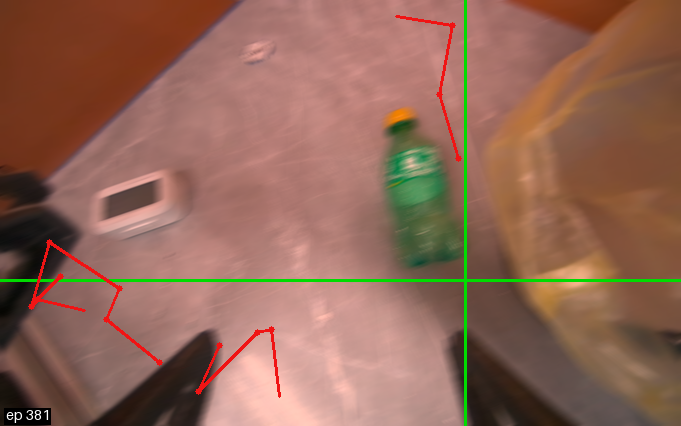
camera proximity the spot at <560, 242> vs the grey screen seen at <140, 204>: the spot at <560, 242>
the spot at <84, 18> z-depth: 12.6 inches
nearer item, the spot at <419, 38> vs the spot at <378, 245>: the spot at <378, 245>
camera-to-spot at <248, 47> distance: 14.6 inches
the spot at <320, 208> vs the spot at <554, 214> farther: the spot at <320, 208>
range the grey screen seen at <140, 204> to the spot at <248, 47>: 10.4 inches
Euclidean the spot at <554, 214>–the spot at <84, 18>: 21.5 inches
